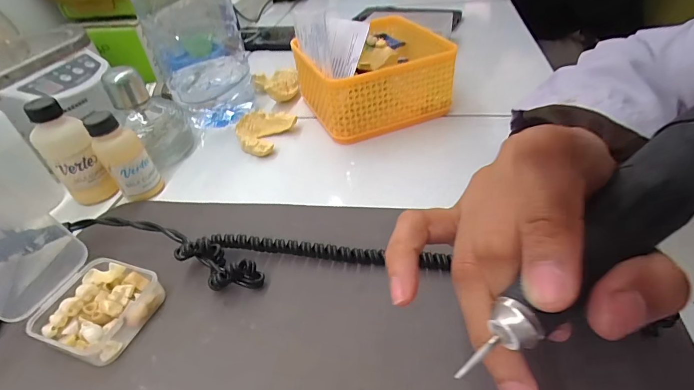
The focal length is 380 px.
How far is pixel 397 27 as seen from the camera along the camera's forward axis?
42.8cm

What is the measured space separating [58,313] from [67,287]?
2.0cm

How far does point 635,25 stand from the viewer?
874 millimetres

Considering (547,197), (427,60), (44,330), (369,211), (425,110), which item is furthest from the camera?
(425,110)

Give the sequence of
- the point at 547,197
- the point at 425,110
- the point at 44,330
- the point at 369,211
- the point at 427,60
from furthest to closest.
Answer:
the point at 425,110 → the point at 427,60 → the point at 369,211 → the point at 44,330 → the point at 547,197

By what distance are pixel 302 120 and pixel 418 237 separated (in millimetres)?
281

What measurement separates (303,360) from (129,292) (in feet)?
0.384

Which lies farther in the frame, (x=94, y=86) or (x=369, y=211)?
(x=94, y=86)

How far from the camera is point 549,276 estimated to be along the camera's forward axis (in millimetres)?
100

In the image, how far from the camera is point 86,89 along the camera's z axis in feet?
1.125

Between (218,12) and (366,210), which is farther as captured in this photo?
(218,12)

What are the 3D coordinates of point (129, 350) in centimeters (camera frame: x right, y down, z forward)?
(-12.2, 8.7, 21.4)

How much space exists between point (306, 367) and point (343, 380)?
2.1 centimetres

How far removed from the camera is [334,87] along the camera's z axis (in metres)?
0.318

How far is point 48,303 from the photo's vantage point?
0.225 m

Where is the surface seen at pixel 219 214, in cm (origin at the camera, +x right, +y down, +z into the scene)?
(-10.2, 1.6, 30.7)

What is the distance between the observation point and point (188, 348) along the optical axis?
0.209 m

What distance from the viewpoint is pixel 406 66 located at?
0.324 metres

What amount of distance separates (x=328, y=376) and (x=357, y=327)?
30 millimetres

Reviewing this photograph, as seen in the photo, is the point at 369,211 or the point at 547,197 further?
the point at 369,211

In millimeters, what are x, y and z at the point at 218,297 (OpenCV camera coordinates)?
(-79, 63, 234)

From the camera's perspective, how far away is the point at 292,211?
29.6cm

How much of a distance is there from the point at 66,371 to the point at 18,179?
180 millimetres
